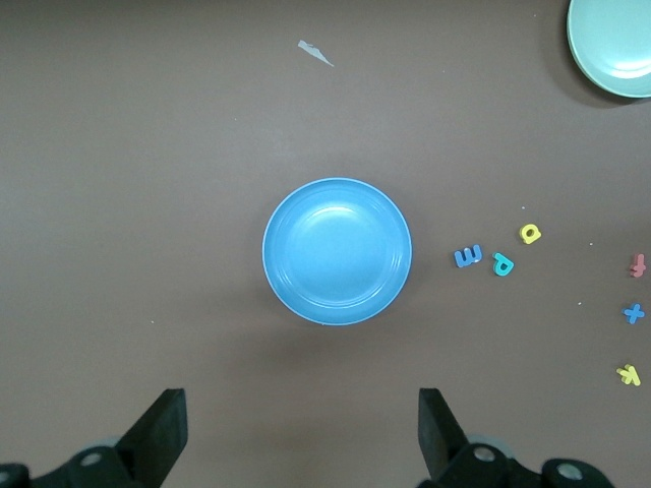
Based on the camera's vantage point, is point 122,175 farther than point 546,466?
Yes

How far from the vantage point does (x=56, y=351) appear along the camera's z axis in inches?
21.84

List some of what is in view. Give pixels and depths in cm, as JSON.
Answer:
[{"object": "blue plate", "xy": [338, 252], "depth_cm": 54.0}]

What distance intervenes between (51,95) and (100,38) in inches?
3.90

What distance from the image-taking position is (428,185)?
539 millimetres

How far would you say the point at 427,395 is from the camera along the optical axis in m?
0.143

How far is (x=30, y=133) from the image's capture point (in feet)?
1.706

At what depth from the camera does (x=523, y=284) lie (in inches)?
21.96

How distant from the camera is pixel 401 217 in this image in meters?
0.512

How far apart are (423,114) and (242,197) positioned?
0.882 feet

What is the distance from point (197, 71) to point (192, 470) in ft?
1.859

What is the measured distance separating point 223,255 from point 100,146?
0.716 feet

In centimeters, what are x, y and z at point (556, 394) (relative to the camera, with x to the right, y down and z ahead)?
(33.8, 21.7, 57.9)

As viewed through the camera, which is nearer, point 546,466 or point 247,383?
point 546,466

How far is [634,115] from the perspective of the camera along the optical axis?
534mm

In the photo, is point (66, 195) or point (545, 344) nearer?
point (66, 195)

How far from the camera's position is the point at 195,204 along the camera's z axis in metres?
0.536

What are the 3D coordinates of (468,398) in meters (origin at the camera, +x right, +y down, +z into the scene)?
(0.205, 0.220, 0.576)
